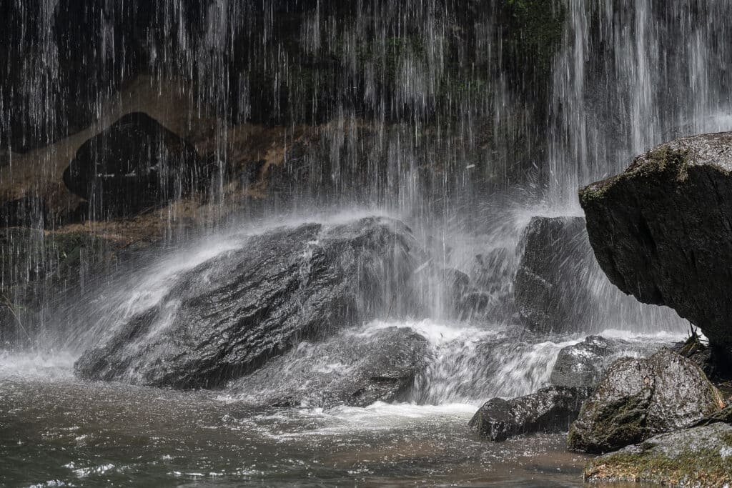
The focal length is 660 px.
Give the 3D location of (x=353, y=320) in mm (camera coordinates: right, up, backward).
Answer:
(-197, -1207, -10445)

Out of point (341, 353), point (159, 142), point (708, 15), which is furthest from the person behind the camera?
point (159, 142)

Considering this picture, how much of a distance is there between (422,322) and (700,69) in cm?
836

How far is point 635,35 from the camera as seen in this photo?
1405 centimetres

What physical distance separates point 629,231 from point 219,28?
1389 cm

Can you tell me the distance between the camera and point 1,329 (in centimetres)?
1295

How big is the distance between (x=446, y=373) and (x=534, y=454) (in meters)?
3.27

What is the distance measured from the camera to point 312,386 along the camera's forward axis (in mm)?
8031

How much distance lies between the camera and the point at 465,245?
44.8ft

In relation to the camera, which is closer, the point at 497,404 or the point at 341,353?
the point at 497,404

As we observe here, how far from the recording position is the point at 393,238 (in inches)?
460

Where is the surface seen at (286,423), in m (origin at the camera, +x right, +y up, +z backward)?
(-0.78, -1.76, -6.50)

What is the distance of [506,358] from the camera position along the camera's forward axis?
8.14 meters

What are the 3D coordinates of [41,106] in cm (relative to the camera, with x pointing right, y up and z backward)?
(-850, 360, -1736)

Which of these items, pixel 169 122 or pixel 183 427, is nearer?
pixel 183 427

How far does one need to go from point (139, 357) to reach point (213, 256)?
3096mm

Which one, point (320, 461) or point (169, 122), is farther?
point (169, 122)

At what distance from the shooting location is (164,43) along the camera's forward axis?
56.3 ft

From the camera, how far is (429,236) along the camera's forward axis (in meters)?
14.3

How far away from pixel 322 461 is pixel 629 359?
259 cm

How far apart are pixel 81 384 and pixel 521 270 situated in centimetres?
663

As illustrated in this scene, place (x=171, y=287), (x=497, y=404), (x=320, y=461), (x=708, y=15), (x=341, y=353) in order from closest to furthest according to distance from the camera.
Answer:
(x=320, y=461)
(x=497, y=404)
(x=341, y=353)
(x=171, y=287)
(x=708, y=15)

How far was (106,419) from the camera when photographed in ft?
20.8
